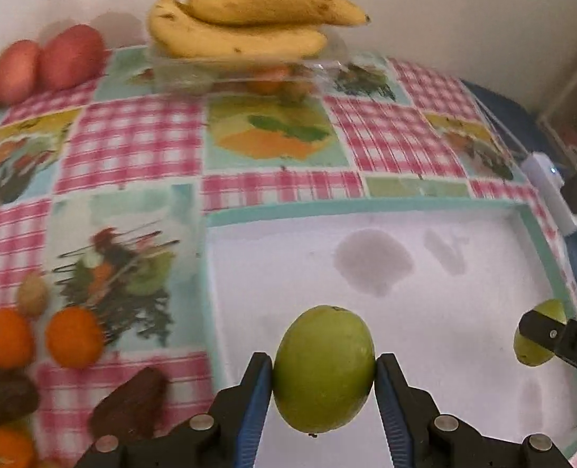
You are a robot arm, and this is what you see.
What distance is the spot at [257, 232] from the camera at?
A: 1.962 meters B: 0.443 meters C: 0.211 meters D: 0.933 meters
C: 0.211 meters
What distance is the spot at [238, 323] from the camera at?
A: 0.365 meters B: 0.184 meters C: 0.724 meters D: 1.437 meters
B: 0.184 meters
What distance is the spot at [477, 157] from the camera at?
A: 1.669 meters B: 0.552 meters C: 0.317 meters D: 0.960 meters
C: 0.317 meters
What distance is the spot at [309, 19] from the camera at?
A: 0.272 meters B: 0.148 meters
A: 0.272 meters
What distance is the spot at [360, 449] from the camera at?
A: 0.216 meters B: 0.303 meters C: 0.154 meters D: 0.110 meters
C: 0.154 meters
What distance is the spot at [290, 367] from the camera at?
A: 0.164 meters B: 0.105 meters
B: 0.105 meters
How far away does the spot at [562, 111] sit from the point where this was shot?
A: 0.275 meters B: 0.452 meters C: 0.102 meters D: 0.167 meters
B: 0.452 meters
Checking: how far is the spot at [309, 19] from the spot at [477, 157]?
A: 0.459 meters B: 0.235 meters C: 0.897 meters
B: 0.235 meters
